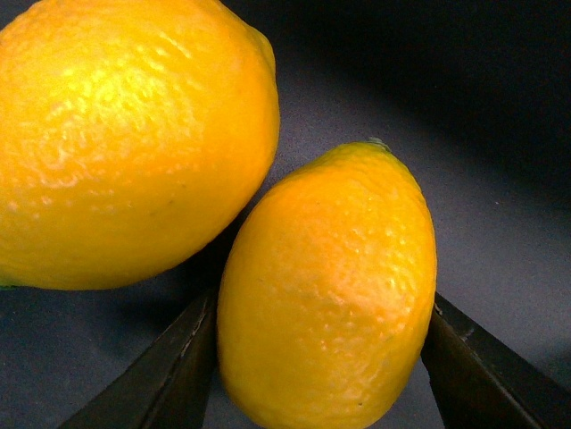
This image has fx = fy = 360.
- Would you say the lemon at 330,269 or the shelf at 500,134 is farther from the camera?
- The shelf.
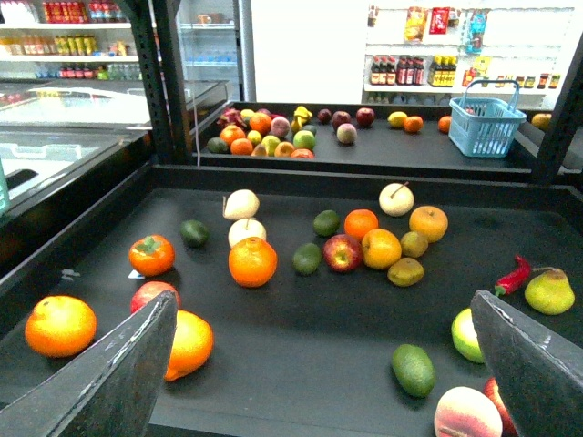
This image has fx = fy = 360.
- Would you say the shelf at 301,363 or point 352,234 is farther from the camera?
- Point 352,234.
